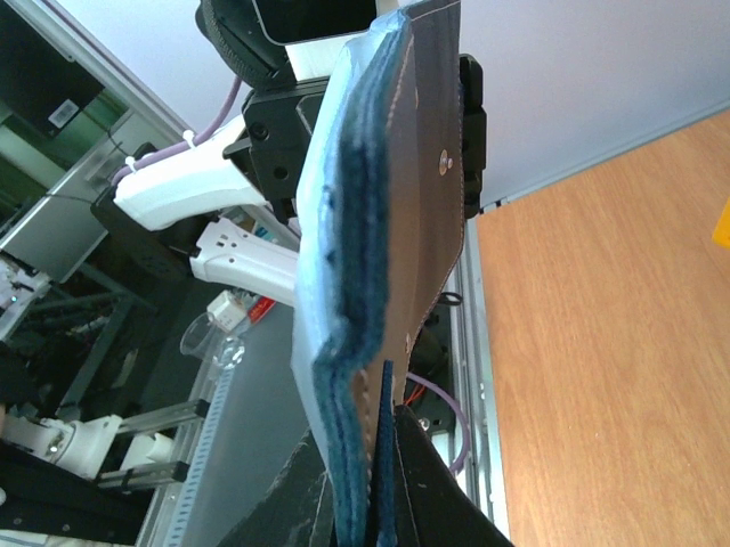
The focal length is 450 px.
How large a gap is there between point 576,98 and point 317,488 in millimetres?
697

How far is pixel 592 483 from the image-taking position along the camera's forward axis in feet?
1.301

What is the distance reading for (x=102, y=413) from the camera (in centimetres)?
312.5

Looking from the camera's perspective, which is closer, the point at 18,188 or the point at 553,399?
the point at 553,399

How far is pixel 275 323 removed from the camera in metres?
0.870

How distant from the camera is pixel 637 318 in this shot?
459 millimetres

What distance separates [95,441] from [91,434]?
0.055 feet

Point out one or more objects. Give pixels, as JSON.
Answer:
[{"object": "holder", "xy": [399, 171]}]

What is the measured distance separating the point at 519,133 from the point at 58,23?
66.0 centimetres

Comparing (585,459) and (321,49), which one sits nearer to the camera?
(321,49)

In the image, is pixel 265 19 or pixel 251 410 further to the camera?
pixel 251 410

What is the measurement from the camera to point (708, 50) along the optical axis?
56.2cm

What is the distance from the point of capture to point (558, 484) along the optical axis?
0.412m

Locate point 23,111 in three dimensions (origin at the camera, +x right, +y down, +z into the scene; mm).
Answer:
(-524, -246, 686)

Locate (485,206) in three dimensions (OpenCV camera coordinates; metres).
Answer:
(0.202, -0.104, 0.735)

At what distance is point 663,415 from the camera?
395 mm

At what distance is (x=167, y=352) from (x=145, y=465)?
2.462m

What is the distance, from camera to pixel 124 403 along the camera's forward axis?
118.46 inches
